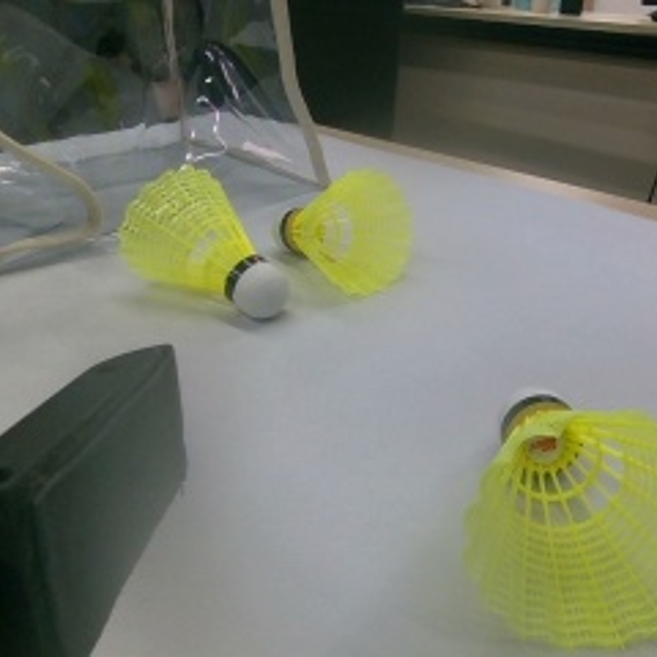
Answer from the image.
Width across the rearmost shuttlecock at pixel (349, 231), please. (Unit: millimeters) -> 60
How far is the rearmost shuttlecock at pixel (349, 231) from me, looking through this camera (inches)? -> 12.8
